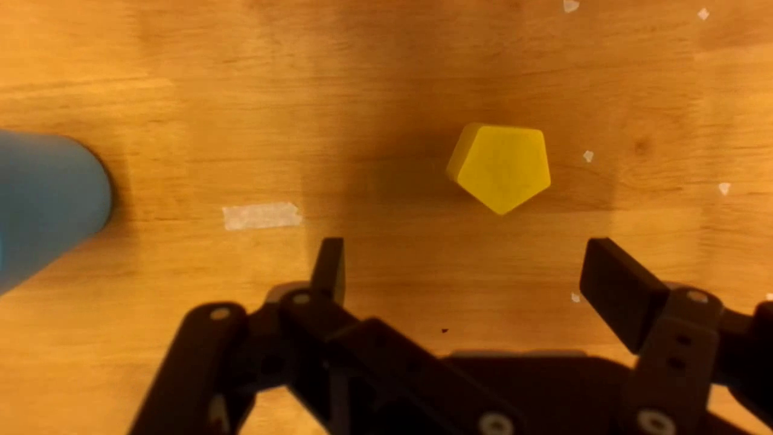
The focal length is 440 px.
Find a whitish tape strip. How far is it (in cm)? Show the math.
Pixel: (261, 215)
Edges: (223, 219), (301, 213)
Apparent size = sqrt((301 - 223)^2 + (219 - 213)^2) = 78 px
Actual size ≈ 4.4 cm
Distance from the camera = focal length * actual size / apparent size = 440 * 4.4 / 78 = 24.8 cm
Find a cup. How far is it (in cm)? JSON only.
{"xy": [51, 193], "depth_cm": 18.7}
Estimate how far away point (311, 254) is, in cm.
25.1
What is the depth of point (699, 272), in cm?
24.9
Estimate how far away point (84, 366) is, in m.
0.270
